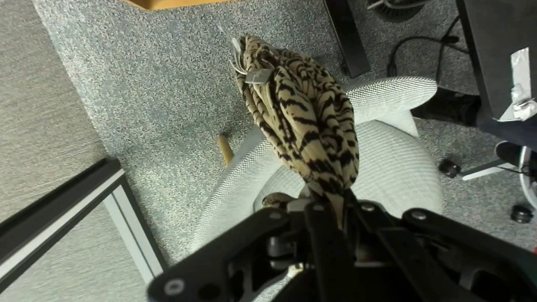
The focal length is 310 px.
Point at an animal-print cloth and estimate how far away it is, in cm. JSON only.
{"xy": [299, 106], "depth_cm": 16.5}
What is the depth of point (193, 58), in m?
1.096
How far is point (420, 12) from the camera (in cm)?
108.6
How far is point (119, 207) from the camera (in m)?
1.174
